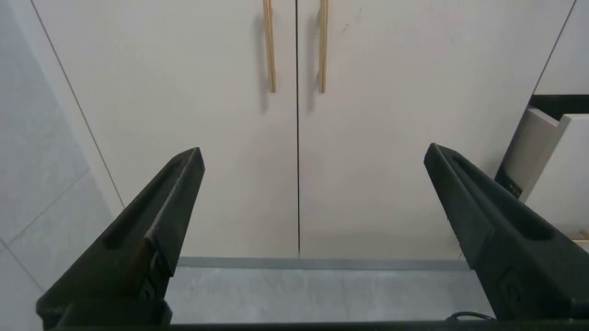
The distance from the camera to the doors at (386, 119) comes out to 549 mm.
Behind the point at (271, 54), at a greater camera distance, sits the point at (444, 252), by 290 mm.
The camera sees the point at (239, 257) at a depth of 778 mm.
